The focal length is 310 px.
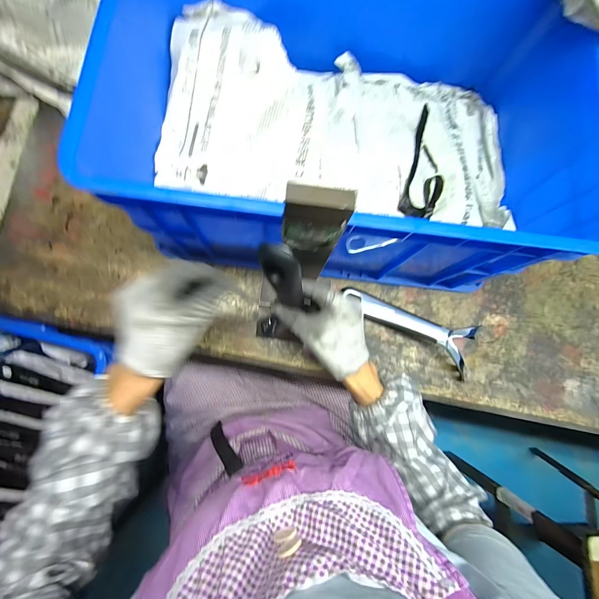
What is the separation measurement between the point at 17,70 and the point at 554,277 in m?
0.853

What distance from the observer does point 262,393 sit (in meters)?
0.611

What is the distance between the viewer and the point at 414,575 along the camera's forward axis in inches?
8.46

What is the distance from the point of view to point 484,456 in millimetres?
1288

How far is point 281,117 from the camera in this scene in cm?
42.2

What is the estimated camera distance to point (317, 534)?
24.5cm

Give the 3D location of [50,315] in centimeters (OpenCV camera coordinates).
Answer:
(-35.6, 2.3, 43.6)

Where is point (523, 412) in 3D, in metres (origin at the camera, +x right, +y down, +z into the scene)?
(0.333, 0.168, 0.454)

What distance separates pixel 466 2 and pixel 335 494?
2.128 feet

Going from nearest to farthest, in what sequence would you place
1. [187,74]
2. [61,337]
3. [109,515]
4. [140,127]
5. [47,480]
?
1. [47,480]
2. [109,515]
3. [140,127]
4. [187,74]
5. [61,337]

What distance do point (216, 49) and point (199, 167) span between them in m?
0.159

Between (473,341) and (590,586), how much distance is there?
68.6 cm

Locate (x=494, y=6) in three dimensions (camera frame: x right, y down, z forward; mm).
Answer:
(266, -399, 415)

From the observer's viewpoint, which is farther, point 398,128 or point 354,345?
point 398,128

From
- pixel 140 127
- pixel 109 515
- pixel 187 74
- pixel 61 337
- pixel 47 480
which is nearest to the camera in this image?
pixel 47 480

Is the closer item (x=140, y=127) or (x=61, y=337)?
(x=140, y=127)

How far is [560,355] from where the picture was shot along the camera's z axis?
473 millimetres

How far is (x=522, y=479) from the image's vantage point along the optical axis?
4.012ft

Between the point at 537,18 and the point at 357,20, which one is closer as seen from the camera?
the point at 537,18

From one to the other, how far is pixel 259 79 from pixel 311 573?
537mm

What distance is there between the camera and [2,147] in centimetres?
47.1

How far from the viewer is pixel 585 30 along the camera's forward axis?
332mm

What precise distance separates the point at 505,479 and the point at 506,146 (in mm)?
1345
